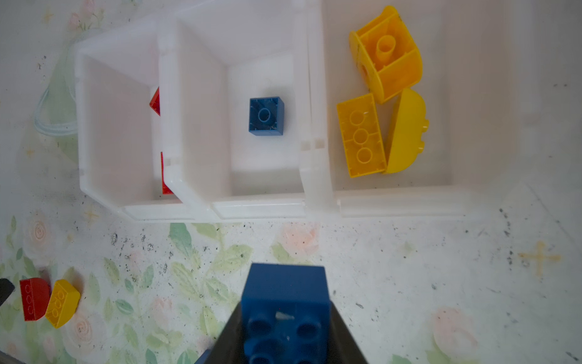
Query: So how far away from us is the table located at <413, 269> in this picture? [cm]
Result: 19.7 cm
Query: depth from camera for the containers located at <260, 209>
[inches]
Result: 7.7 in
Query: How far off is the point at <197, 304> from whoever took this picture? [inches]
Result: 10.3 in
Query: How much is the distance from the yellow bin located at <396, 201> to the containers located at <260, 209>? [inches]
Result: 4.5 in
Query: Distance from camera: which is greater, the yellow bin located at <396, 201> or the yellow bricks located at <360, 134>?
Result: The yellow bricks
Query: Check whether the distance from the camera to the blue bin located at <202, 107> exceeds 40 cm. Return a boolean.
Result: False
